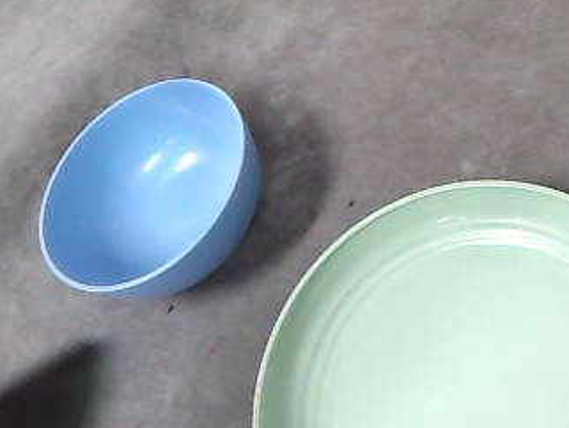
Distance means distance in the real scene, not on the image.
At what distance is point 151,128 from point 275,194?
94 mm

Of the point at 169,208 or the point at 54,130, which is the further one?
the point at 54,130

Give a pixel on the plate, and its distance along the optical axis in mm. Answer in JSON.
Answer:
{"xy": [481, 389], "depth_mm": 354}

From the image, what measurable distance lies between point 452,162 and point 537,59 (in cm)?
7.5

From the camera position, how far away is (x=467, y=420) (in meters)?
0.351

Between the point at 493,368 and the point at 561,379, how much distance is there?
0.030 metres

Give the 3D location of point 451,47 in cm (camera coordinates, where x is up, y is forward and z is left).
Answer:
(9.8, 45.9, -9.8)

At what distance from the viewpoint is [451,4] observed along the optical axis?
0.475 m

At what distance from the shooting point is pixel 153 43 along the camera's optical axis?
59.8cm

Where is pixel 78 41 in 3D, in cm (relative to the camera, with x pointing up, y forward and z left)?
(13.6, 64.2, 16.2)

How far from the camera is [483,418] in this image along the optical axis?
1.144 ft

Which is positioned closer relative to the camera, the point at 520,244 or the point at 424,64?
the point at 520,244

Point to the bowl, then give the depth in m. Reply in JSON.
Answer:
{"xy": [148, 187], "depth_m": 0.510}

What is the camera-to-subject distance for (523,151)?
40.3 centimetres

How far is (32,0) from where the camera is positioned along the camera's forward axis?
2.312 feet

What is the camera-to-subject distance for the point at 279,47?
531 mm

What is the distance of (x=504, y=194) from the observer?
1.215 feet

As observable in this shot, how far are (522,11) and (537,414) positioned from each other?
9.07 inches

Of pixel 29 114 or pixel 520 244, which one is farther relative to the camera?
pixel 29 114
